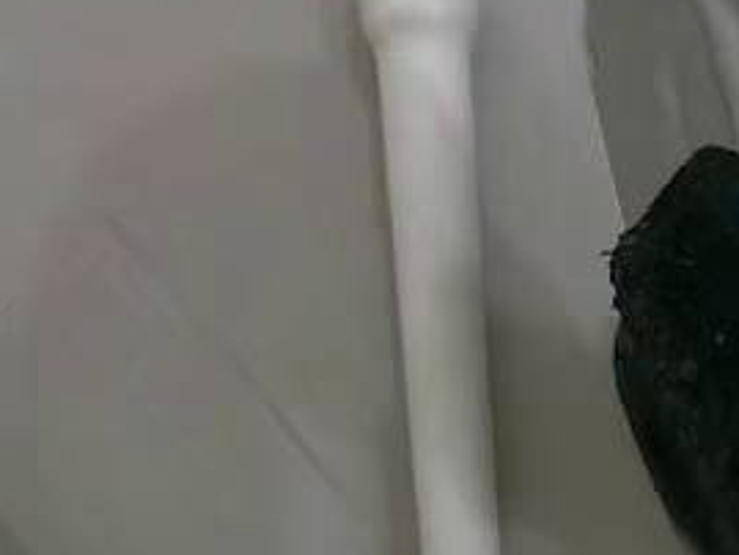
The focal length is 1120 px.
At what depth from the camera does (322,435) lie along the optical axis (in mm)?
543

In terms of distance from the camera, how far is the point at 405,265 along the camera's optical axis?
1.649 ft

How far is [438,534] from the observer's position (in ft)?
1.656

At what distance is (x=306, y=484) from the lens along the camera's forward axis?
1.783ft

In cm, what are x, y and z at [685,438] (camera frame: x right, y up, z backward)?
(2.5, -1.2, -9.4)

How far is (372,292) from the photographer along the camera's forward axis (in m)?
0.539

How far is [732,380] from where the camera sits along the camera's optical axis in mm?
86

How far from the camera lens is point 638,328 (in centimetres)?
10.3

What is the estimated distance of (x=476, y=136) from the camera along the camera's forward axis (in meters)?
0.527

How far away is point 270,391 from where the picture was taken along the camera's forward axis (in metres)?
0.544

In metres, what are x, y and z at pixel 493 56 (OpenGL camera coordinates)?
(0.056, 0.102, -0.523)
